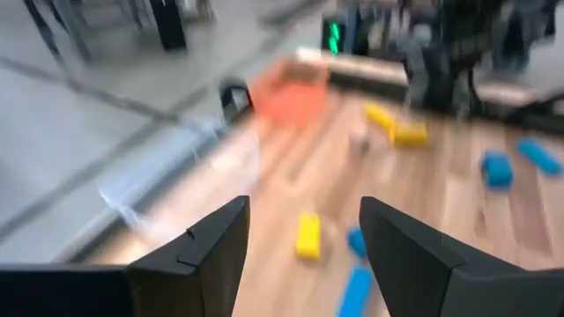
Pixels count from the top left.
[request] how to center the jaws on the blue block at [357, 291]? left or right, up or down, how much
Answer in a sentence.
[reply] It needs 73 millimeters to the right and 196 millimeters down.
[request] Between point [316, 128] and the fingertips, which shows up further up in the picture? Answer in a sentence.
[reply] In the picture, point [316, 128] appears further up.
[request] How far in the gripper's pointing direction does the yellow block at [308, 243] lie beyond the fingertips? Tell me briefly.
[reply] Still 216 millimeters.
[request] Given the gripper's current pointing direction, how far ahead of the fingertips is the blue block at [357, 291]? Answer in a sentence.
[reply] It's 158 millimeters.
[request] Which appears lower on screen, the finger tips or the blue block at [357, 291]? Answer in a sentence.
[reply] In the photo, the blue block at [357, 291] appears lower than the finger tips.
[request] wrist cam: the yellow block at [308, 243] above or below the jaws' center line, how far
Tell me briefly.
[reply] Approximately 172 millimeters down.
